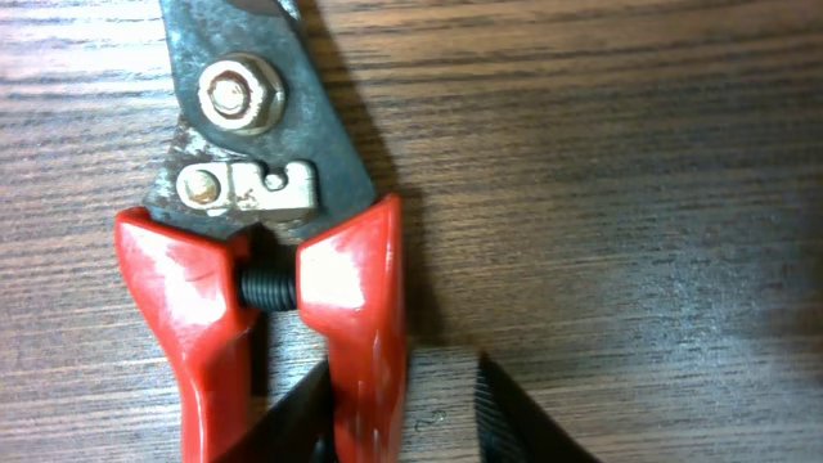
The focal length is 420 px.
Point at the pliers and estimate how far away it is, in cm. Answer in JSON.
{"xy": [261, 167], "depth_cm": 7.2}
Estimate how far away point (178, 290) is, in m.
0.08
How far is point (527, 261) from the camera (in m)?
0.09
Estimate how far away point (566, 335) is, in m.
0.09
